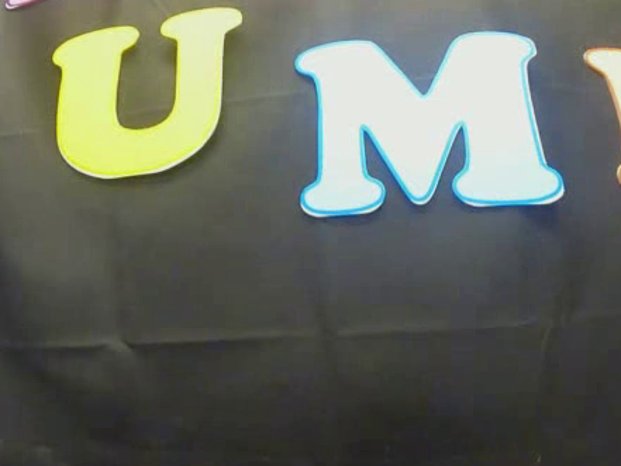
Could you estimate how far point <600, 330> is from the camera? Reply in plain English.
Relative to the camera, point <600, 330> sits at a depth of 540 mm.
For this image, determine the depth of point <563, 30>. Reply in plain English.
Measured from the camera, point <563, 30> is 590 mm away.
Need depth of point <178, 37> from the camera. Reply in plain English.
Point <178, 37> appears at a camera distance of 657 mm.
